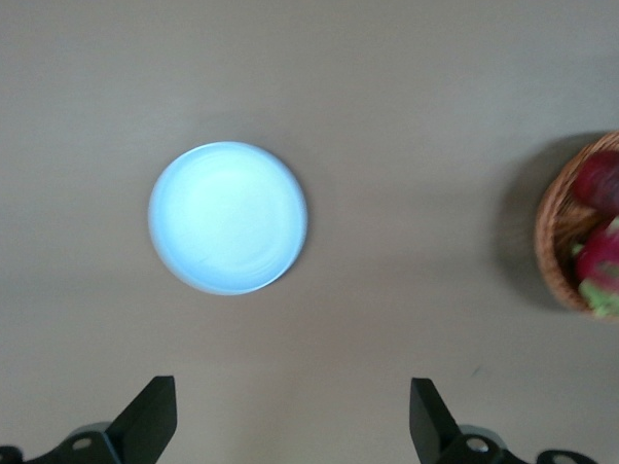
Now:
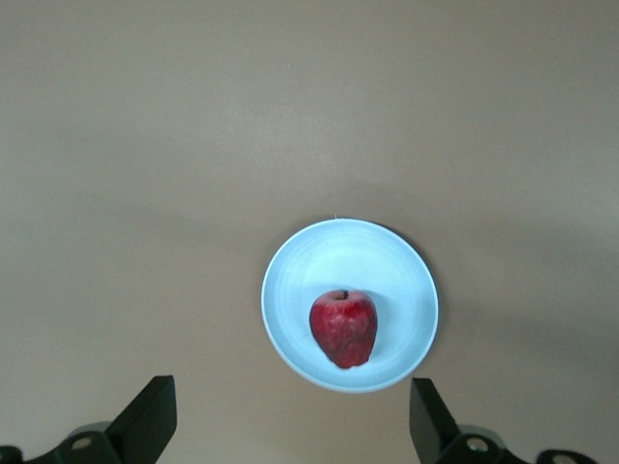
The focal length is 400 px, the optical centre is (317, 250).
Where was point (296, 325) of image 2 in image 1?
[192, 252]
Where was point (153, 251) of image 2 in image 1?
[40, 227]
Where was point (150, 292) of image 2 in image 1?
[49, 267]
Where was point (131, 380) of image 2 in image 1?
[55, 356]
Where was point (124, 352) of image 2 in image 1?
[41, 332]
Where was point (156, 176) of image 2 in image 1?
[21, 154]
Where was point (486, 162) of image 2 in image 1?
[304, 71]
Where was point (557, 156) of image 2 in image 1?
[355, 54]
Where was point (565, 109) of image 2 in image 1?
[349, 16]
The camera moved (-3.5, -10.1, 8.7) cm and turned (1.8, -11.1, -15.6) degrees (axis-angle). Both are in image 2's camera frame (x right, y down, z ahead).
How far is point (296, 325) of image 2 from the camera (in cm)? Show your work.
In image 1: (192, 252)
Lens distortion: small
Corrected for the turn = (192, 252) rotated by (-1.8, 11.1, 15.6) degrees = (274, 242)
Parallax in y = 242 - 325 = -83 px
Pixels from centre = 242 - 250 = -8 px
Depth = (focal length · move down - pixels from centre · move ahead) / parallax = (400 · (-10.1) - (-8) · 8.7) / (-83) = (-4040 - (-69.6)) / (-83) = -3970.4 / (-83) = 47.8 cm
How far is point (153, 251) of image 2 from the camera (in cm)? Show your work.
In image 1: (40, 227)
Lens distortion: small
Corrected for the turn = (40, 227) rotated by (-1.8, 11.1, 15.6) degrees = (155, 185)
Parallax in y = 185 - 251 = -66 px
Pixels from centre = 185 - 250 = -65 px
Depth = (focal length · move down - pixels from centre · move ahead) / parallax = (400 · (-10.1) - (-65) · 8.7) / (-66) = (-4040 - (-565.5)) / (-66) = -3474.5 / (-66) = 52.6 cm
